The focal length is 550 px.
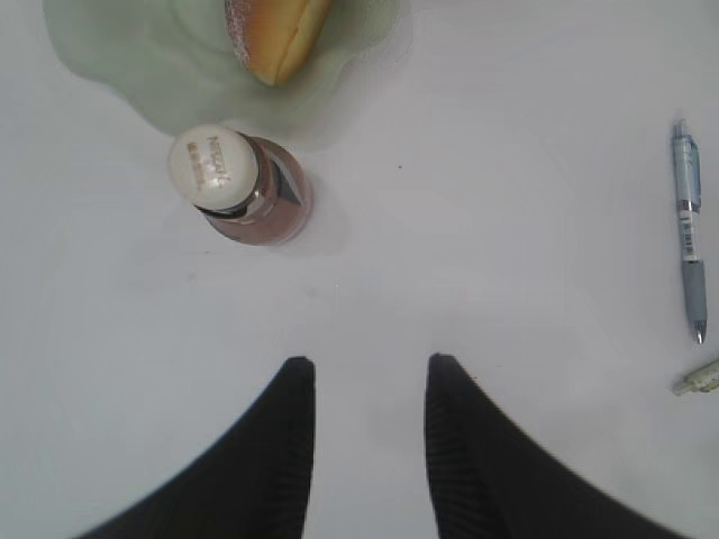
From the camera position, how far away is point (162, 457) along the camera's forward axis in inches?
14.66

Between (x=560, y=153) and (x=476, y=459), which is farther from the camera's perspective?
(x=560, y=153)

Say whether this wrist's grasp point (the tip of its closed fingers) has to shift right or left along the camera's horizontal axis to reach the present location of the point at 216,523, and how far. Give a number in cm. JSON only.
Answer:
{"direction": "left", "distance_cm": 1.8}

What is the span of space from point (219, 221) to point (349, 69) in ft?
0.55

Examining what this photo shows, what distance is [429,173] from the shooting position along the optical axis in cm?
37.2

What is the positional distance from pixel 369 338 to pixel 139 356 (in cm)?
15.4

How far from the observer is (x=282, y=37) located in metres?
0.32

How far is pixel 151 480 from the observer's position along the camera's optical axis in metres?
0.37

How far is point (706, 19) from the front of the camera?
37.3 cm

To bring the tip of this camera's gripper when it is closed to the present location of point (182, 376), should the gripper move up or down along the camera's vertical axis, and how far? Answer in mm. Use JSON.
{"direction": "down", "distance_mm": 52}

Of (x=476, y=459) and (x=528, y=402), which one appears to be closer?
(x=476, y=459)

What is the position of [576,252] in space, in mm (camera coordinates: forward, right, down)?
(373, 145, 0)

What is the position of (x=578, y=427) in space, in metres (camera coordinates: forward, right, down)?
(0.374, 0.146, 0.118)

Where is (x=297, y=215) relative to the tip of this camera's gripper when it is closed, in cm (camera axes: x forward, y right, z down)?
(18.0, -3.7, -5.2)

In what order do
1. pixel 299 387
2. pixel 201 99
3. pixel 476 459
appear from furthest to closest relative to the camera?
pixel 201 99
pixel 299 387
pixel 476 459

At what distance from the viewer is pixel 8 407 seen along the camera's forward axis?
372mm

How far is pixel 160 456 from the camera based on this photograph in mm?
372

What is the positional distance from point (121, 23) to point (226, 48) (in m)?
0.06

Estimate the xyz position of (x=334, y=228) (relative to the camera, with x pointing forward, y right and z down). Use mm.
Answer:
(372, -18, -16)

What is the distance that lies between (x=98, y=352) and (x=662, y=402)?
1.244ft

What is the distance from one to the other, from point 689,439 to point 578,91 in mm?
246

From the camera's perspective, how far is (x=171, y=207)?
37.1 cm

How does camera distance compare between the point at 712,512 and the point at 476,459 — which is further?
the point at 712,512

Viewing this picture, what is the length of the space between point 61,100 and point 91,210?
0.248 feet

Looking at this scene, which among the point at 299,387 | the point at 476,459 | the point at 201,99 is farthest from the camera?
the point at 201,99

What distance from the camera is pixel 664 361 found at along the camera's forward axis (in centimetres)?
37.5

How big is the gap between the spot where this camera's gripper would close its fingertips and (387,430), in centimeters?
26.8
